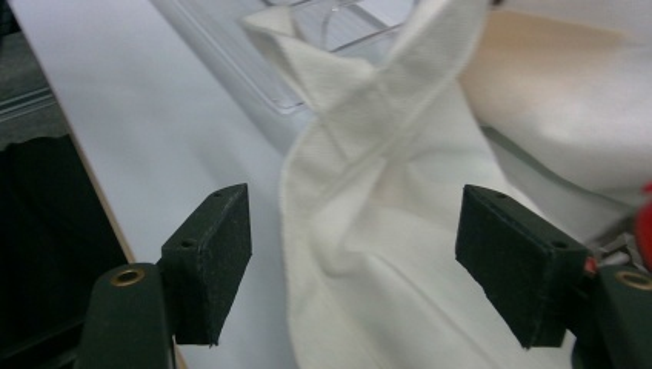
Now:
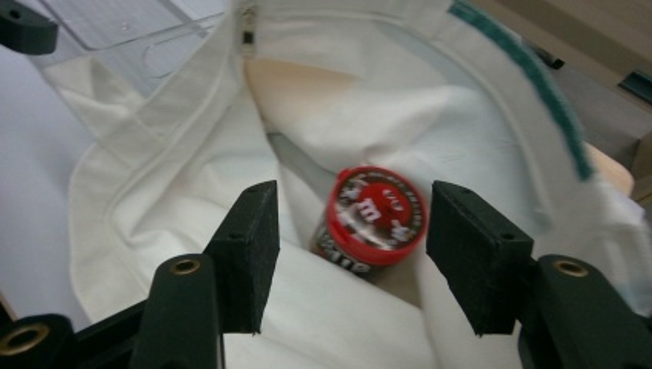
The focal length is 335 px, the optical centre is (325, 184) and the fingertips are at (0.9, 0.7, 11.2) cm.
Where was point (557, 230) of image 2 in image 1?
out of view
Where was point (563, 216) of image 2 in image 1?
out of view
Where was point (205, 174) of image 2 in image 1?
[407, 177]
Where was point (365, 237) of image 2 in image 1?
out of view
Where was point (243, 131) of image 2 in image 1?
[454, 120]
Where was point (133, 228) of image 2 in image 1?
[336, 249]
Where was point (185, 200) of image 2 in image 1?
[387, 212]
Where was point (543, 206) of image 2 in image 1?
out of view
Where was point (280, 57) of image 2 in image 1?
[530, 10]
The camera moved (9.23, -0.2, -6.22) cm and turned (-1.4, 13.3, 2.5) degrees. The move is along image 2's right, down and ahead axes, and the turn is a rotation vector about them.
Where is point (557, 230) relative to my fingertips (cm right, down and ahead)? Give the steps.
In image 1: out of view, so can't triangulate
Estimated depth ≈ 15.1 cm
Right of the camera = (x - centre x) * depth / focal length = (557 - 325) * 15.1 / 335 = 10.5 cm
Down from the camera = (y - centre y) * depth / focal length = (230 - 184) * 15.1 / 335 = 2.1 cm
Offset = (right, down, depth) - fingertips = (10.5, 2.1, 15.1) - (0.9, 0.7, 11.2) = (9.6, 1.4, 3.9) cm
If I closed now, would that point be between the fingertips? no
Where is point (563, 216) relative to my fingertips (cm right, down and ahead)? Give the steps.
In image 1: out of view, so can't triangulate
Estimated depth ≈ 14.8 cm
Right of the camera = (x - centre x) * depth / focal length = (563 - 325) * 14.8 / 335 = 10.5 cm
Down from the camera = (y - centre y) * depth / focal length = (216 - 184) * 14.8 / 335 = 1.4 cm
Offset = (right, down, depth) - fingertips = (10.5, 1.4, 14.8) - (0.9, 0.7, 11.2) = (9.6, 0.7, 3.6) cm
If I closed now, would that point be between the fingertips? no
